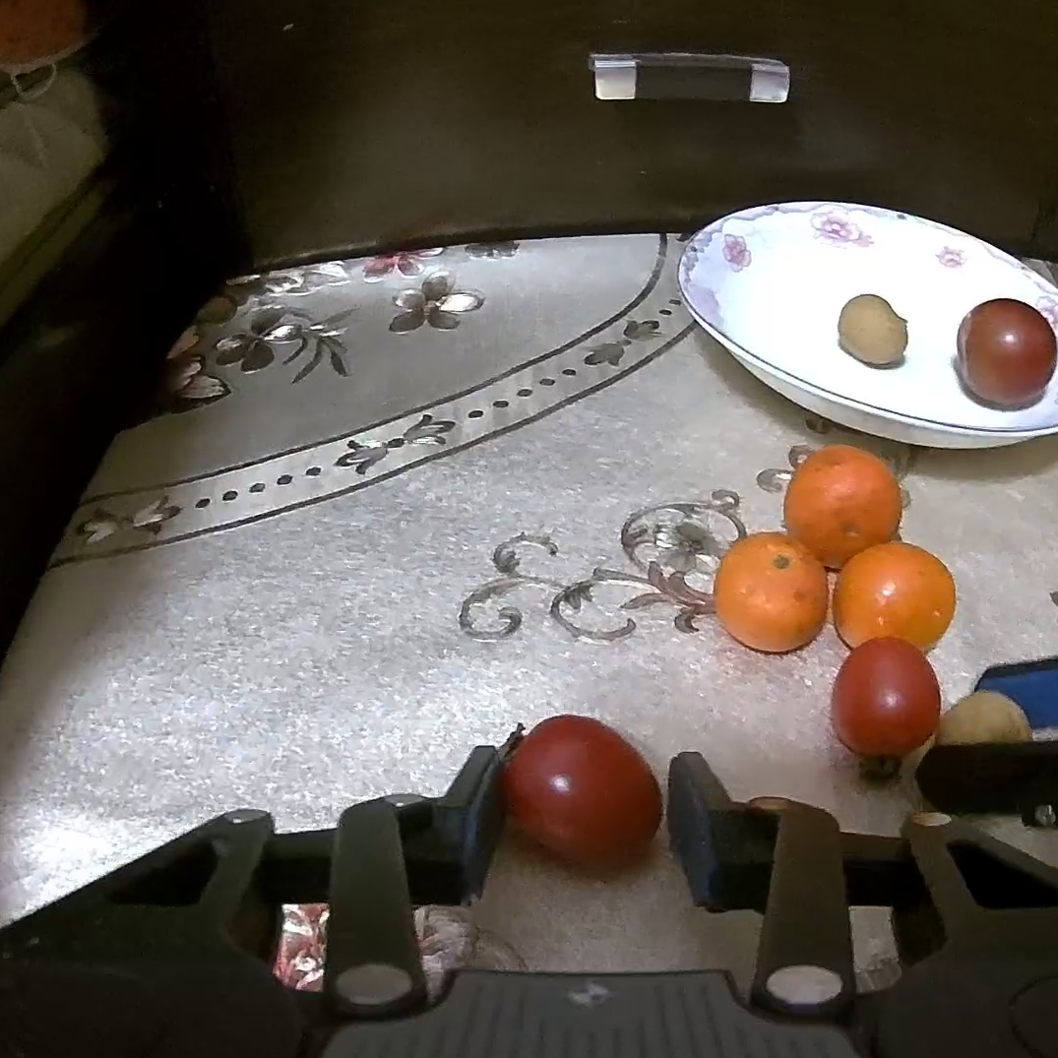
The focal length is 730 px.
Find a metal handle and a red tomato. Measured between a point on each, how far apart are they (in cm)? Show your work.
Metal handle: at (687, 75), depth ≈ 25.9 cm
Red tomato: at (581, 787), depth ≈ 13.2 cm
Offset in the image plane ≈ 26.7 cm
Depth offset = 25.9 - 13.2 = 12.7 cm
Straight-line distance = sqrt(offset in the image plane^2 + depth offset^2) = sqrt(26.7^2 + 12.7^2) = 29.6 cm
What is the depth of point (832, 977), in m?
0.060
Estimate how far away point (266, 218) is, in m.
0.305
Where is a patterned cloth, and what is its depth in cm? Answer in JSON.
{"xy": [305, 604], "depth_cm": 20.0}
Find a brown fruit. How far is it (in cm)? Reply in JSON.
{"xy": [977, 716], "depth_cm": 14.9}
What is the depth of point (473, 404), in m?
0.258
